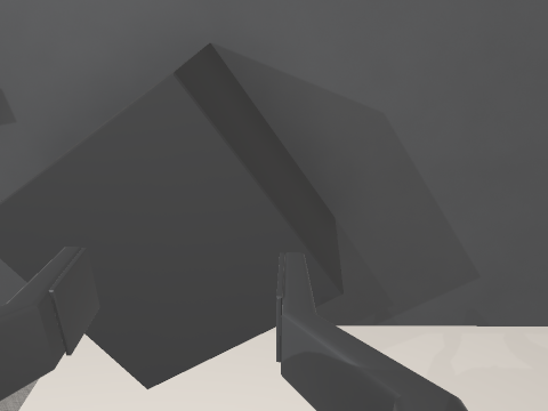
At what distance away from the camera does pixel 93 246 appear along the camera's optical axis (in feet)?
0.747

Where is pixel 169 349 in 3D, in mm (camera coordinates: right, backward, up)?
(-59, -258, -81)

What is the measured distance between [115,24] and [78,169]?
0.097 meters

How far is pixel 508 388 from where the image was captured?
26.83 inches

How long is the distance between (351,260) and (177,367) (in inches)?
5.29

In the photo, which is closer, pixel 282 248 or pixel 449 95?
pixel 282 248

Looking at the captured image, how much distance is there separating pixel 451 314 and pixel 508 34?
0.196 m

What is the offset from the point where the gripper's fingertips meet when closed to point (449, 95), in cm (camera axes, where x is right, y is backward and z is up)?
(12.0, -16.2, 8.0)

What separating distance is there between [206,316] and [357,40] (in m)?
0.172

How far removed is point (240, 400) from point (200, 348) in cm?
48.3

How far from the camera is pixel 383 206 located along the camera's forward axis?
11.71 inches

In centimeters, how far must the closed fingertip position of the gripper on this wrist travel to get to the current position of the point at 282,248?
12.4

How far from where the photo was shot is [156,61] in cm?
26.3

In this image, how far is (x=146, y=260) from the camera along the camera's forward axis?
23.0 centimetres

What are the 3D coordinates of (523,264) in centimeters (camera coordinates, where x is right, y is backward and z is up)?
(17.2, -31.2, -4.1)

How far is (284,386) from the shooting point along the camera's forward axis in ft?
2.319

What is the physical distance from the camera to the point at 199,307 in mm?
242

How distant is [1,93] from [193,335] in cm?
18.6

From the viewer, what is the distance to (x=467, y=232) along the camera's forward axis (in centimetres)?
30.3

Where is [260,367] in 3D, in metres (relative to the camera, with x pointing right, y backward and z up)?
(-0.021, -0.743, -0.263)

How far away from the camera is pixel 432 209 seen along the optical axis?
0.973ft
